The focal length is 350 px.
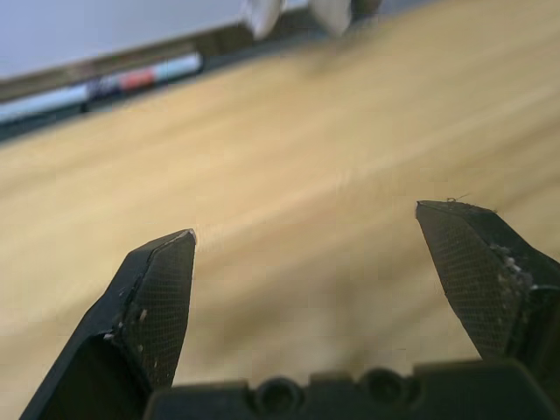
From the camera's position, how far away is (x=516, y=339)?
6.3cm

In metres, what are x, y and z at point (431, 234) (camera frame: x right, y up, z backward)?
(0.043, -0.007, -0.097)

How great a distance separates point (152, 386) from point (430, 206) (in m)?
0.082

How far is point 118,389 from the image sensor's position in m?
0.062

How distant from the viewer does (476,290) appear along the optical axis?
0.243ft

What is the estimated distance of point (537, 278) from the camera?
59 mm

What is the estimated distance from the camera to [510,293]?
62mm

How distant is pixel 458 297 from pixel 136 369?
74 millimetres

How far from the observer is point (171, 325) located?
0.264 feet

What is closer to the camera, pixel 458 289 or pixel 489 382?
pixel 489 382

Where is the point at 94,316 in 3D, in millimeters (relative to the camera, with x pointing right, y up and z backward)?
(-34, -20, -62)

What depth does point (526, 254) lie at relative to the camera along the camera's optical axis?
0.213 ft

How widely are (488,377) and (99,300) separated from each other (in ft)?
0.226

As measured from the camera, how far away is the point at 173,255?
0.086 meters

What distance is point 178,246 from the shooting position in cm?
9.1

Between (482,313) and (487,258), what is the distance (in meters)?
0.014

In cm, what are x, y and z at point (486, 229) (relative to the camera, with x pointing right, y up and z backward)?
(4.4, -0.5, -7.3)

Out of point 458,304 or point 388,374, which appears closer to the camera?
point 388,374
